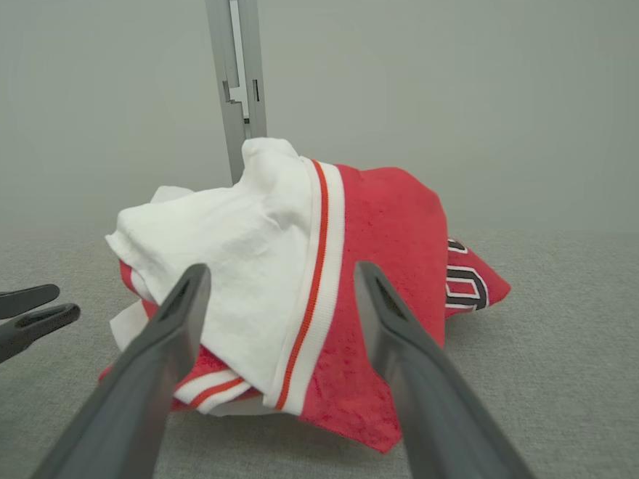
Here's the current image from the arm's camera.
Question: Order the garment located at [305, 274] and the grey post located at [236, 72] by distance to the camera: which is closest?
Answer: the garment

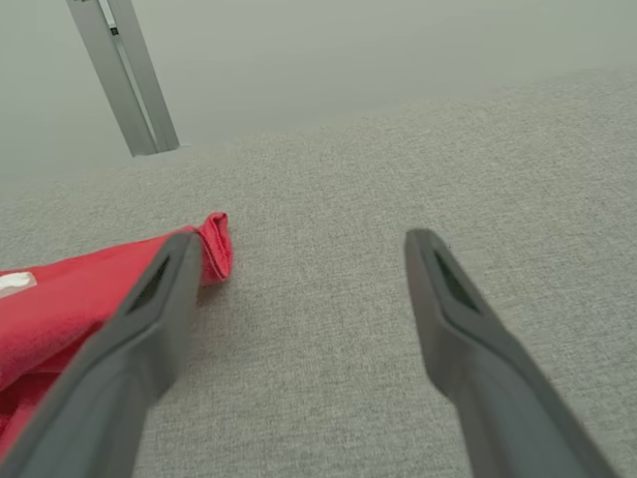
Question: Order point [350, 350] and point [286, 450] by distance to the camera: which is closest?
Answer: point [286, 450]

